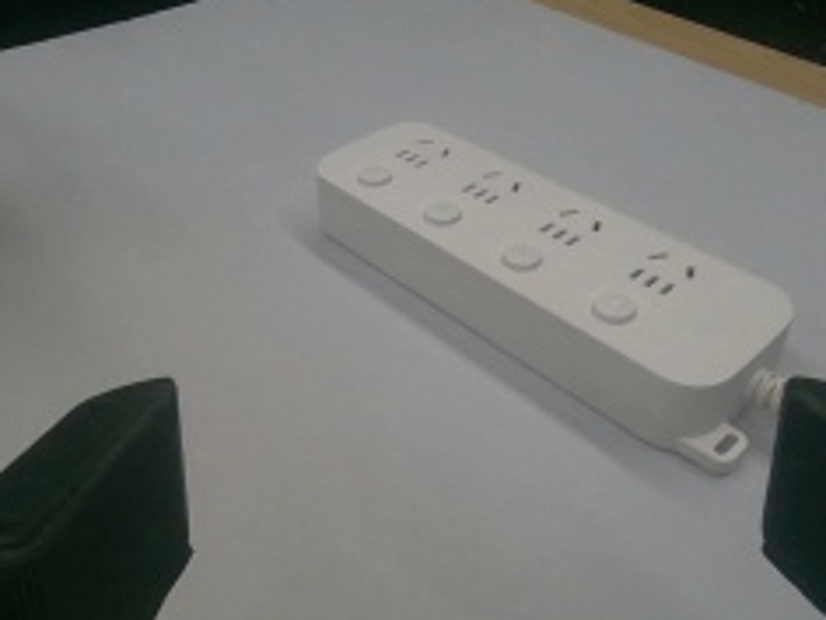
From end to end, how long is the power strip at [635, 320]?
At full length, the power strip at [635, 320] measures close to 0.19 meters.

Camera-to-power strip at [635, 320] range?
The range from the camera to the power strip at [635, 320] is 0.25 meters.

